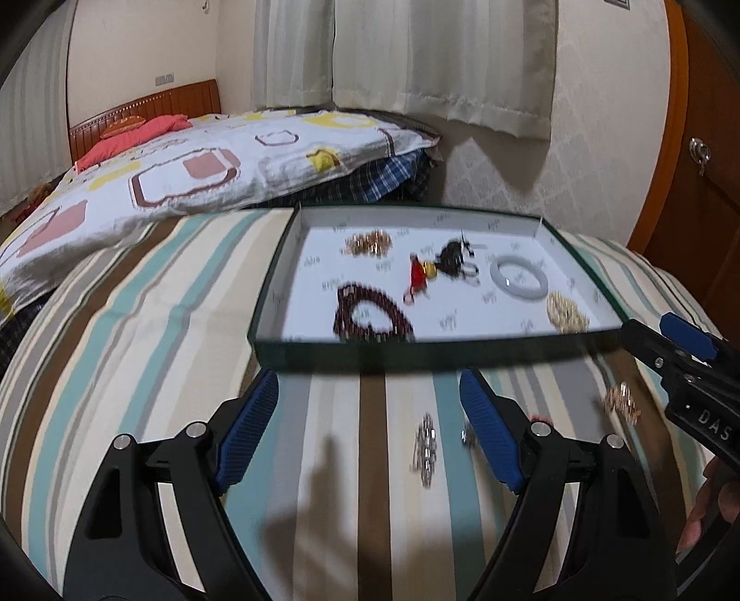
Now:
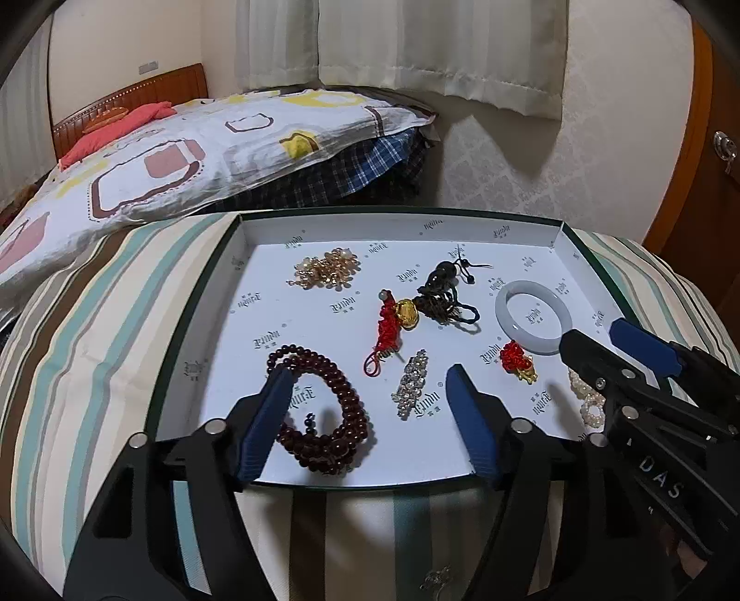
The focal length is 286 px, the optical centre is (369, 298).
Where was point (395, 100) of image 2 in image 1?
[403, 123]
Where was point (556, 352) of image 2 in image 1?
[537, 300]
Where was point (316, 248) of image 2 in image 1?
[358, 230]
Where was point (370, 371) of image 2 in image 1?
[407, 301]
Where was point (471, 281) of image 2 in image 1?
[471, 255]
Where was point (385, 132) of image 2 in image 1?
[396, 152]
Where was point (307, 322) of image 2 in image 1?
[360, 274]
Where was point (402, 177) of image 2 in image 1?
[409, 193]
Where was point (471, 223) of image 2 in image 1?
[471, 217]
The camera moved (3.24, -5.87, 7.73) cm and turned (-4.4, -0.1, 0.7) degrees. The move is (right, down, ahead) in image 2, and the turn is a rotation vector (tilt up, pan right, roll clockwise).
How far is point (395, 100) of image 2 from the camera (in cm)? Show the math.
Match in image 1: (403, 123)
Lens distortion: too large to triangulate
Depth by eye ≈ 73.0 cm
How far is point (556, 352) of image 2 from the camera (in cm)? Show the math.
Match in image 1: (537, 300)
Lens distortion: too large to triangulate
Depth by eye ≈ 17.2 cm
